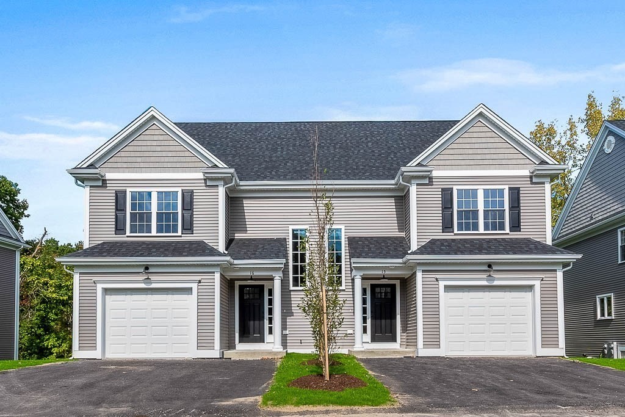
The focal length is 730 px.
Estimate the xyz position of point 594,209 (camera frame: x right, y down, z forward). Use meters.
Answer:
(10.53, 0.05, 27.22)

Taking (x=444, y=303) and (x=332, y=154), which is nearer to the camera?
(x=444, y=303)

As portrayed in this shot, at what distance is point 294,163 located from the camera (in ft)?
84.6

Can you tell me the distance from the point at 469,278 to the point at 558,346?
10.8 feet

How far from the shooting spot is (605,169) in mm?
26625

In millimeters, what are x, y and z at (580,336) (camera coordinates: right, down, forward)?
(10462, 4986, 28516)

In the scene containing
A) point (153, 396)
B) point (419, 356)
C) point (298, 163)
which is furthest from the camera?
point (298, 163)

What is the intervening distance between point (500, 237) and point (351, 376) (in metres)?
9.61

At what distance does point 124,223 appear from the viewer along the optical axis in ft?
76.5

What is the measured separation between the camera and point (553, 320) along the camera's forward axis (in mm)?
21875

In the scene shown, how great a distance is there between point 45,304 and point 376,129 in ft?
70.0

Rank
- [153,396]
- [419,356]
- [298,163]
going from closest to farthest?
[153,396], [419,356], [298,163]

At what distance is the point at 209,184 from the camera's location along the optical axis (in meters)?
23.3

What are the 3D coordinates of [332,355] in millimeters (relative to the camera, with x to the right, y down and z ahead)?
(469, 3467, 17266)

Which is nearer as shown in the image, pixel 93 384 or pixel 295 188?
pixel 93 384

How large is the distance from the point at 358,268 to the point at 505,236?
4800 mm

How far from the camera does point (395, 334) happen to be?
24.2 meters

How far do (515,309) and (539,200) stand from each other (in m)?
3.65

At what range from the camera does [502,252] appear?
71.9 ft

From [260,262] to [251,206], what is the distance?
2.74 m

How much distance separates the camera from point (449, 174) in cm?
2317

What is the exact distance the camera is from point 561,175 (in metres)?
41.8

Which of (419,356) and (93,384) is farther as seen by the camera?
(419,356)
